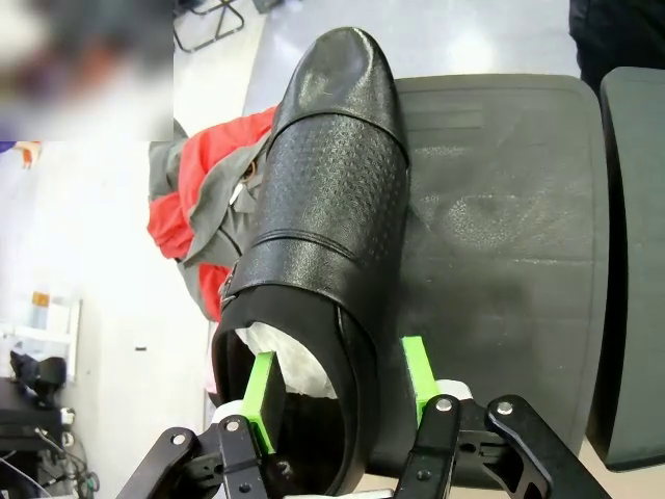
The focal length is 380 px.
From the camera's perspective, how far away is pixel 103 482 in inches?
60.17

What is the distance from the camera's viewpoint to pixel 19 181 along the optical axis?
115.69 inches

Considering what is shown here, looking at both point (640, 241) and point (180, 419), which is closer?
point (640, 241)

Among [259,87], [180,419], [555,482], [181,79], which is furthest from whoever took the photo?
[181,79]

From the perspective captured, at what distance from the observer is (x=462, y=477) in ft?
0.63

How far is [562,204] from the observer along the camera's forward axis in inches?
7.00

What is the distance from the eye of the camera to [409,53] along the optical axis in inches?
57.95

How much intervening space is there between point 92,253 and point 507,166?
92.37 inches

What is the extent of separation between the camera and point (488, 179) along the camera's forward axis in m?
0.19

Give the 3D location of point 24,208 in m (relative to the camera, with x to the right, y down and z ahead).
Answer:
(-2.913, -0.441, 2.663)

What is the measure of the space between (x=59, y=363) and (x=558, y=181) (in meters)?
2.51

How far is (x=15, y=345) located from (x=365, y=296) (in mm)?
3052

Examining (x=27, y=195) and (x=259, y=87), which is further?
(x=27, y=195)

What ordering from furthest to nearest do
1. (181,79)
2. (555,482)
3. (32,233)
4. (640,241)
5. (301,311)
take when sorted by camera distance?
(32,233) > (181,79) > (640,241) > (301,311) > (555,482)

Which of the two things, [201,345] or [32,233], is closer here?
[201,345]

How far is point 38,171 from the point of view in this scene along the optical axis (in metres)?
2.72

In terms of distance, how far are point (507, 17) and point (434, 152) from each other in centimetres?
168.7

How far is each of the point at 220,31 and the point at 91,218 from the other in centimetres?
144.5

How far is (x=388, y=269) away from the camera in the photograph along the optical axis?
6.91 inches

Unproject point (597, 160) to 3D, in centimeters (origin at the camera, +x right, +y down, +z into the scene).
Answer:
(14.6, -5.2, 16.8)

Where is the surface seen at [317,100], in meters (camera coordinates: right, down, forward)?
(-0.009, -0.084, 0.193)

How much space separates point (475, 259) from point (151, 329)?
172.5 centimetres

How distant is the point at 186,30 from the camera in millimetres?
2219
